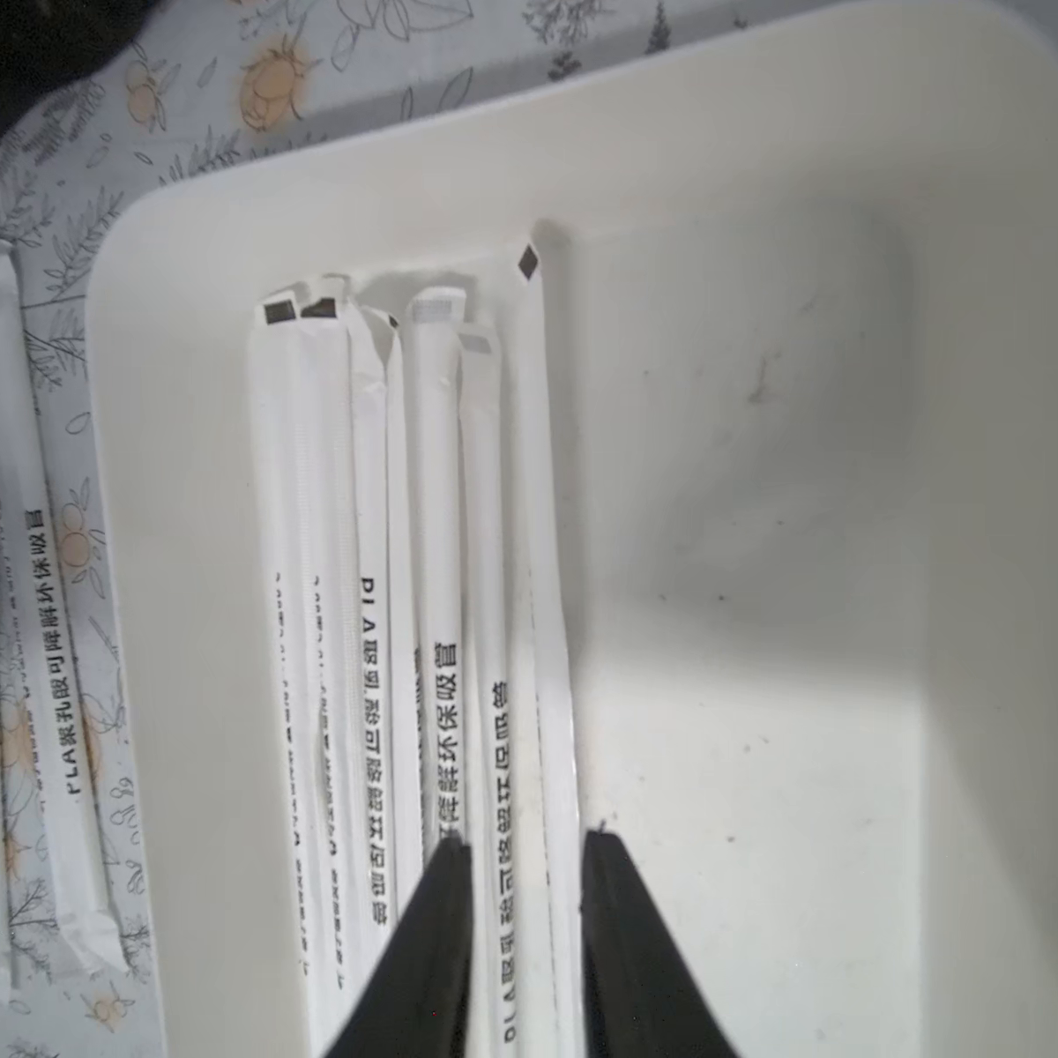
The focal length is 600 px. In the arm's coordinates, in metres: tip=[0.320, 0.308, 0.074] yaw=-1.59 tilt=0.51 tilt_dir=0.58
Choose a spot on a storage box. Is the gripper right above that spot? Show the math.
Storage box: pixel (788, 548)
Where the gripper would land: (595, 739)
Gap right in the picture ≈ 0.042 m
Gap up in the picture ≈ 0.045 m
Picture right, in the arm's axes = (cos(yaw), sin(yaw)) = (cos(-1.59), sin(-1.59)) = (-0.019, -1.000)
Picture up, in the arm's axes = (-sin(yaw), cos(yaw)) = (1.000, -0.019)
Move = gap right × picture right + gap up × picture up = 0.042 × (-0.019, -1.000) + 0.045 × (1.000, -0.019) = (0.044, -0.043) m
New position = tip + move = (0.320, 0.308) + (0.044, -0.043) = (0.364, 0.265) m
Length of the move = √(0.044² + (-0.043)²) = 0.062 m
Lined up (within 0.02 m)? 0.062 ≥ 0.02, so no
